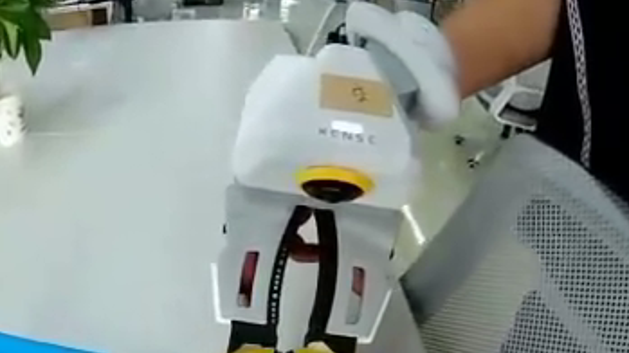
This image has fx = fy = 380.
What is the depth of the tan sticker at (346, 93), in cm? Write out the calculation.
Real size ~ 2.4 cm
Opposite edges: (321, 90), (391, 100)
Size in pixels = sqrt((391 - 321)**2 + (100 - 90)**2) = 71 px
Distance = focal length * real size / size in pixels = 380 * 2.4 / 71 = 12.8 cm
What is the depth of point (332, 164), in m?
0.12
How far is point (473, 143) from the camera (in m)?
2.55
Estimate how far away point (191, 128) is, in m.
0.56
